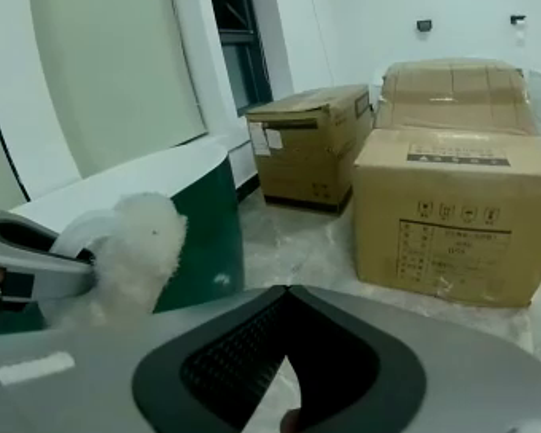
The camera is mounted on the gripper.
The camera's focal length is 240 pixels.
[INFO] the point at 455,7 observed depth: 146 centimeters
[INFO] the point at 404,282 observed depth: 68 centimeters
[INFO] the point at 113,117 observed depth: 92 centimeters
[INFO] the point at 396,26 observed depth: 189 centimeters
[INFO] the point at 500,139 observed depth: 47 centimeters
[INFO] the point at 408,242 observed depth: 59 centimeters
